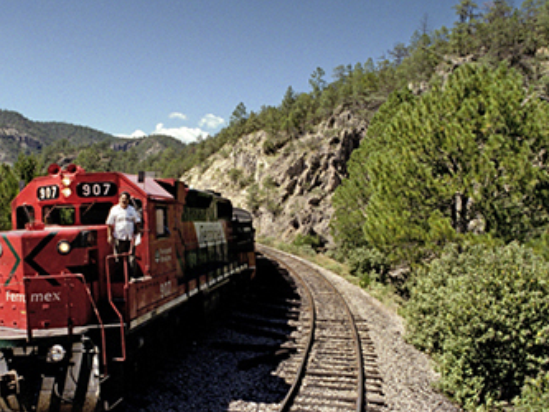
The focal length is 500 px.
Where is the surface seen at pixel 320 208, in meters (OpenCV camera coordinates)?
(4.69, 0.41, 54.64)

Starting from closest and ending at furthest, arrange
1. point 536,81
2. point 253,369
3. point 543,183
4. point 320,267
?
point 253,369 → point 543,183 → point 320,267 → point 536,81

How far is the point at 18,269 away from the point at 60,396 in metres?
1.92

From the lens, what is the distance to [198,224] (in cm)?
1156

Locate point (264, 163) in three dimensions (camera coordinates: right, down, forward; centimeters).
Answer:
(-176, -609, 7600)

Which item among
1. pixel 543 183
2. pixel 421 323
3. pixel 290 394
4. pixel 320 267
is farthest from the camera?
pixel 320 267

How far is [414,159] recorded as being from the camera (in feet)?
62.7

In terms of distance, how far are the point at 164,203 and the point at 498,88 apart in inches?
498

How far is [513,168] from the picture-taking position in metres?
16.6

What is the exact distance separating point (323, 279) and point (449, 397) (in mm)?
14484

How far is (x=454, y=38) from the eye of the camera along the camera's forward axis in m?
78.6

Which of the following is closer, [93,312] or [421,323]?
[93,312]

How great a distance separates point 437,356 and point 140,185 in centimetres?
794

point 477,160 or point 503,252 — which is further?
point 477,160

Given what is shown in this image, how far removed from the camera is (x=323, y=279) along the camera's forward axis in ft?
80.2

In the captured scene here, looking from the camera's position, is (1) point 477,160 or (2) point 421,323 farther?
(1) point 477,160

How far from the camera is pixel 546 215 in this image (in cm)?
1709

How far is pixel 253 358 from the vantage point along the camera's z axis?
34.4 feet

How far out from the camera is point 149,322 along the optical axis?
825cm

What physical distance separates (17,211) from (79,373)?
138 inches

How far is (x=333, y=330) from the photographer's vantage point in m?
14.0

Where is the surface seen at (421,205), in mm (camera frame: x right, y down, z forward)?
(5245, 37, 19172)

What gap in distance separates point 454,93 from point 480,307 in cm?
1033
